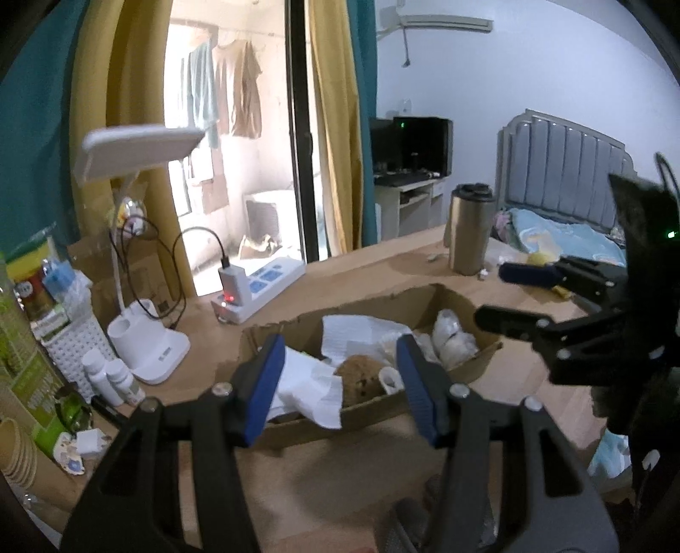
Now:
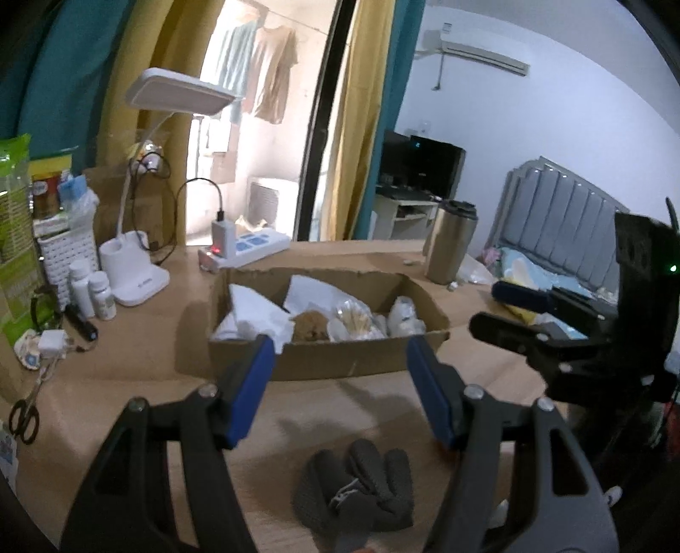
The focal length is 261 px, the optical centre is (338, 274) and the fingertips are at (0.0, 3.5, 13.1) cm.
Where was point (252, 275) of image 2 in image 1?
[279, 328]
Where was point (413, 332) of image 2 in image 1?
[465, 348]
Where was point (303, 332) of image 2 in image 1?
[353, 384]
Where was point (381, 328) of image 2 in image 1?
[428, 349]
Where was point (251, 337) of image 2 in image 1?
[298, 406]
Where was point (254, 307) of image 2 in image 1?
[293, 369]
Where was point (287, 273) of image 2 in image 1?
[316, 316]
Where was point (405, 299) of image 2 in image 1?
[447, 312]
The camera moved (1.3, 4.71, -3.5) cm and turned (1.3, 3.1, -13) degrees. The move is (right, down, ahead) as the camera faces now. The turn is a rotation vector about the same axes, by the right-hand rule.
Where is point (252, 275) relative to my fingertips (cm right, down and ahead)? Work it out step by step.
Same point in image 1: (279, 328)
Lens distortion: small
With the camera's turn undone = (279, 328) rotated by (-1.3, -3.1, 13) degrees = (252, 318)
Shift in y = 318 - 275 = 43 px
Pixels from centre = 318 - 274 = 44 px
Depth = (focal length * move down - pixels from centre * move ahead) / shift = (261 * 4.71 - 44 * (-3.5)) / 43 = (1229.31 - (-154)) / 43 = 1383.31 / 43 = 32.2 cm
Right of the camera: about -10.9 cm
Down from the camera: about 0.1 cm
From the fingertips = (right, down, depth) - fingertips = (-10.9, 0.1, 32.2) - (0.0, 3.5, 13.1) = (-10.9, -3.4, 19.1) cm
Between the fingers? no
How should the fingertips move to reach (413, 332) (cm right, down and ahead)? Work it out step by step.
Same point in image 1: (465, 348)
Lens distortion: too large to triangulate
Depth by eye: about 29.6 cm
Right of the camera: about 9.0 cm
Down from the camera: about 6.8 cm
From the fingertips = (right, down, depth) - fingertips = (9.0, 6.8, 29.6) - (0.0, 3.5, 13.1) = (9.0, 3.3, 16.5) cm
Between the fingers? no
